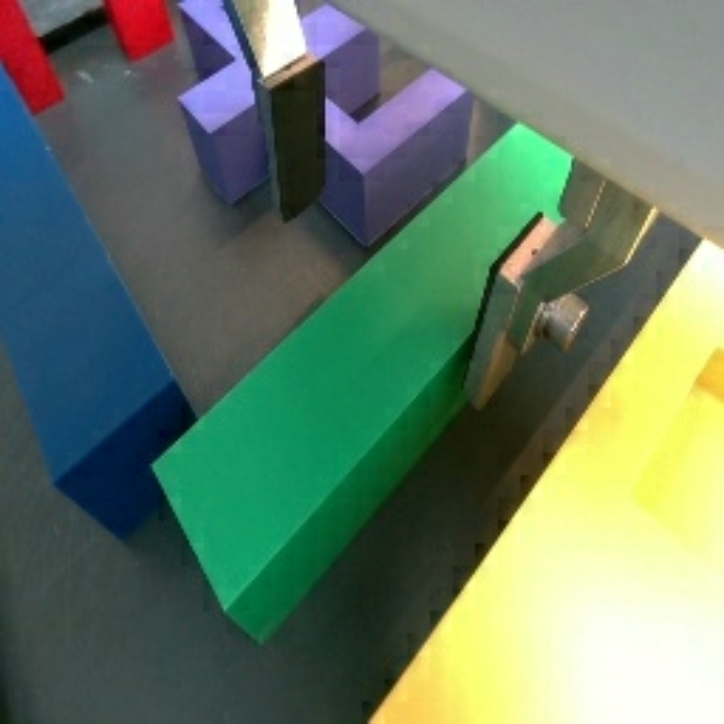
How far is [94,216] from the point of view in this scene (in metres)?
0.217

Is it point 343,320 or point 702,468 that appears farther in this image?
point 343,320

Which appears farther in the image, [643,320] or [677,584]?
[643,320]

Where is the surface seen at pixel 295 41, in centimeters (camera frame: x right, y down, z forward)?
(-1.6, -6.7, 12.1)

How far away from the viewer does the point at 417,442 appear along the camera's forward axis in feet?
0.459

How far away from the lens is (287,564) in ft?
0.368

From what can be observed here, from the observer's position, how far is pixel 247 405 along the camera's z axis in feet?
0.408

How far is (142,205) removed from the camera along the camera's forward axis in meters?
0.218

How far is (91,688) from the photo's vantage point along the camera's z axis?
0.416 feet

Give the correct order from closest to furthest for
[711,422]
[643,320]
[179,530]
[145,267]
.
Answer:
[711,422]
[179,530]
[643,320]
[145,267]

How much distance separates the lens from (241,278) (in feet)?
0.631

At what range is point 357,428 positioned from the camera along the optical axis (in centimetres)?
11.7

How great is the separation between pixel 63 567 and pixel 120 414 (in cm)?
5.2

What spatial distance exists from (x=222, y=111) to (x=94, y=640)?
0.527 ft

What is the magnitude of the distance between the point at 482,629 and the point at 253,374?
7.9 centimetres

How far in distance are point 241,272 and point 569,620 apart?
159mm

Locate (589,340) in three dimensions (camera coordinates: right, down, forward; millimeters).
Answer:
(90, -7, 167)

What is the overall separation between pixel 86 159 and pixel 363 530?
0.706 feet

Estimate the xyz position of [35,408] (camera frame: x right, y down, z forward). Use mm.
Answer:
(-91, 9, 126)

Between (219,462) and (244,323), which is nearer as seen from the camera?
(219,462)

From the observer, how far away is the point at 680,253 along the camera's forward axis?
18.3 centimetres

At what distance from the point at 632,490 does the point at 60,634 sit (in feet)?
0.519

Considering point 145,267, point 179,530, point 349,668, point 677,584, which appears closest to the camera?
point 677,584
